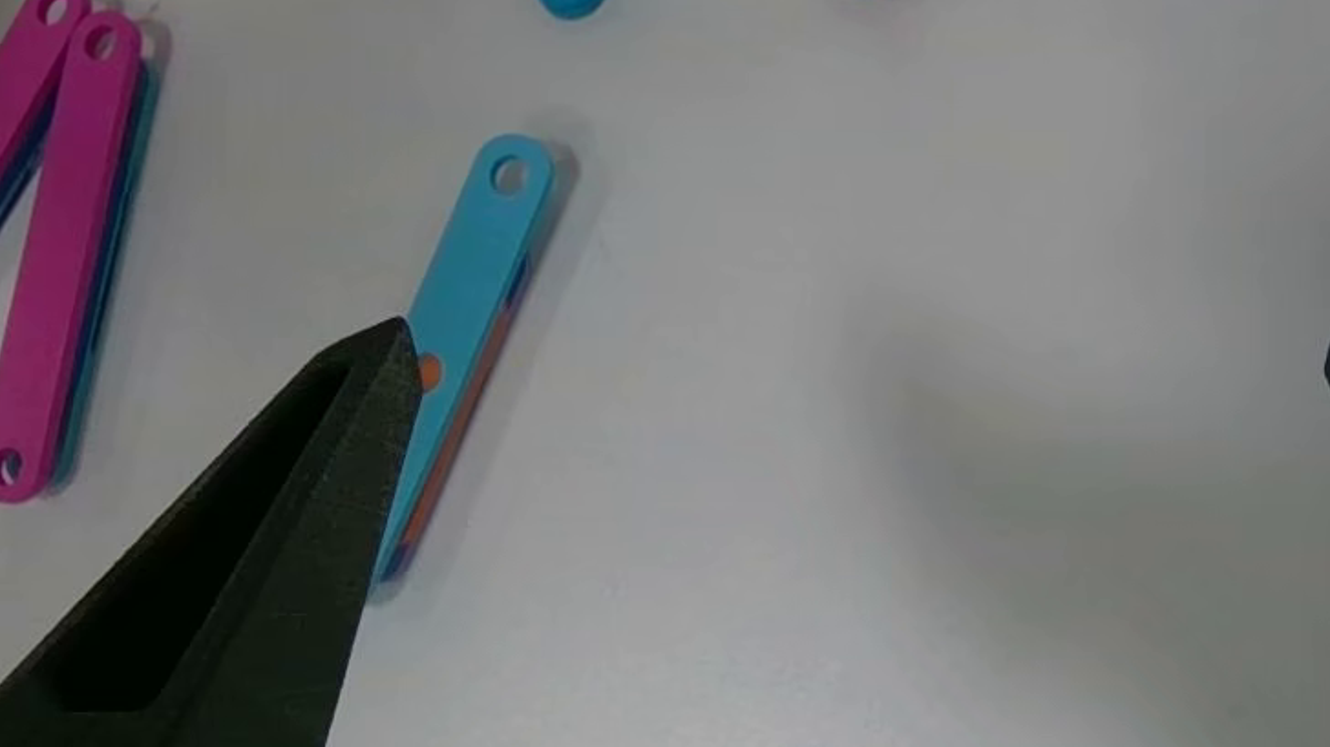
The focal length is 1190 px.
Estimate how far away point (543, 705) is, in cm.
26.6
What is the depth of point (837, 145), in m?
0.275
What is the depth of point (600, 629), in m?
0.267
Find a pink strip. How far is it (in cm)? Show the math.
Pixel: (22, 430)
Edge pixels: (8, 501), (114, 14)
Size in pixels = √((114 − 8)² + (501 − 14)²) = 498 px
True size ≈ 12.8 cm
Distance = focal length × true size / size in pixels = 1190 × 12.8 / 498 = 30.6 cm
